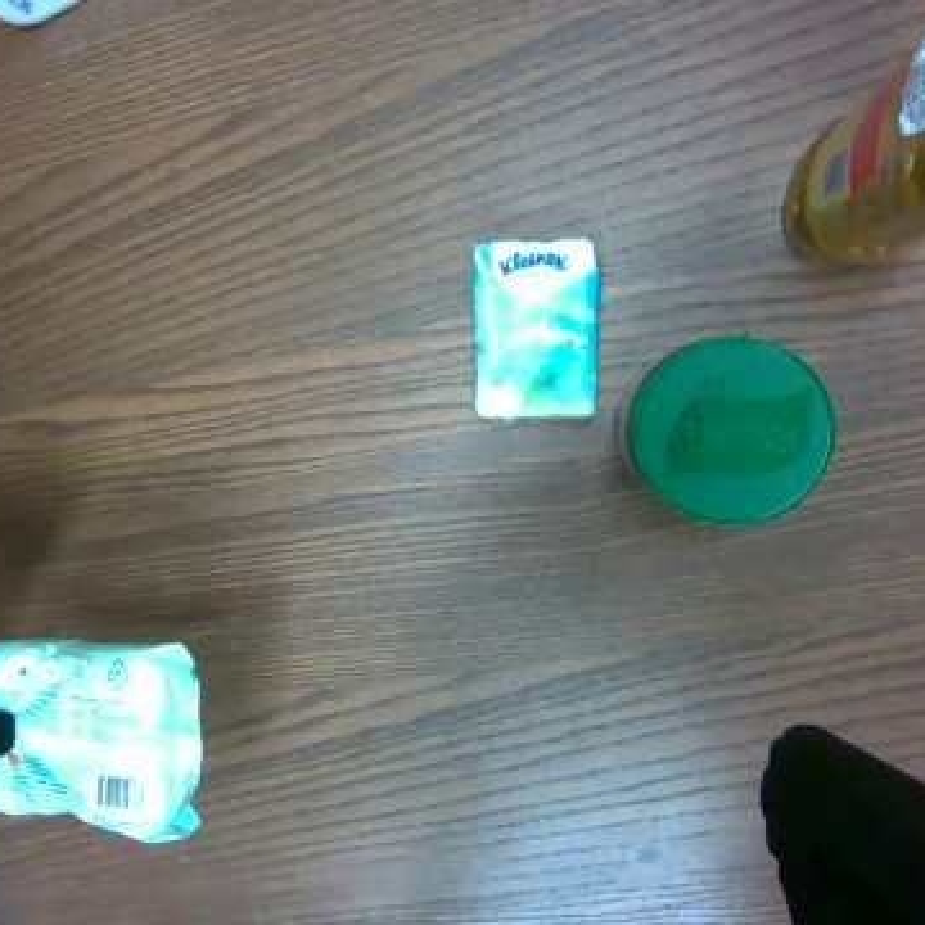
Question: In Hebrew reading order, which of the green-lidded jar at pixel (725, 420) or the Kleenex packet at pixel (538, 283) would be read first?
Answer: The green-lidded jar.

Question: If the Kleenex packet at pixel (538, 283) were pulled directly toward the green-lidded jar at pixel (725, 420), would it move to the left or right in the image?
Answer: Right.

